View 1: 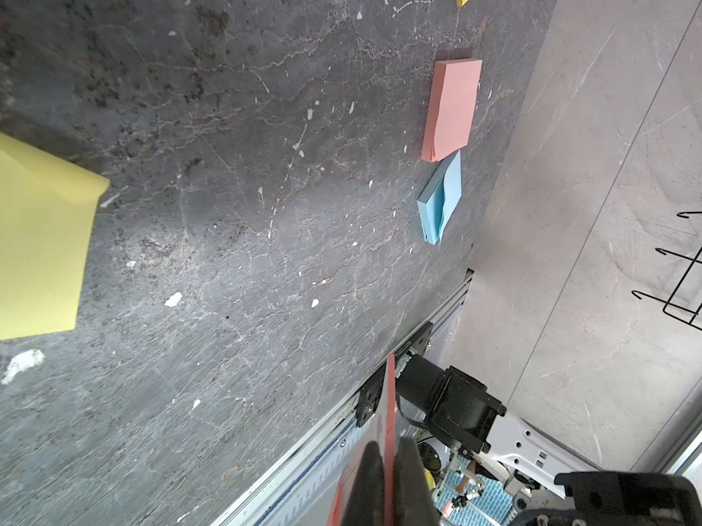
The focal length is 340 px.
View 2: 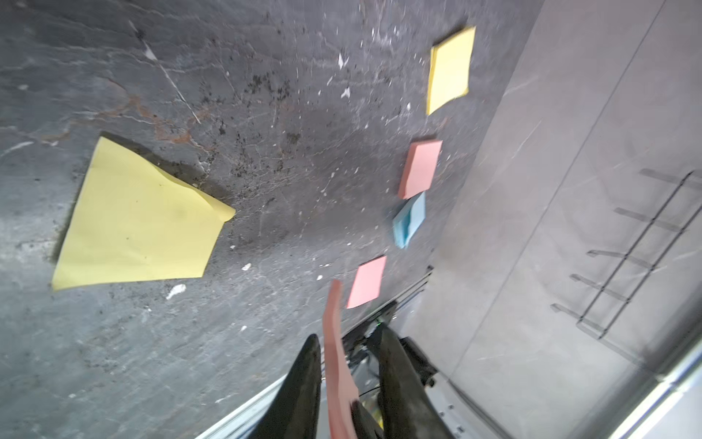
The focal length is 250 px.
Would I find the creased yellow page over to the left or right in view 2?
left
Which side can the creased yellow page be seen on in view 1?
left
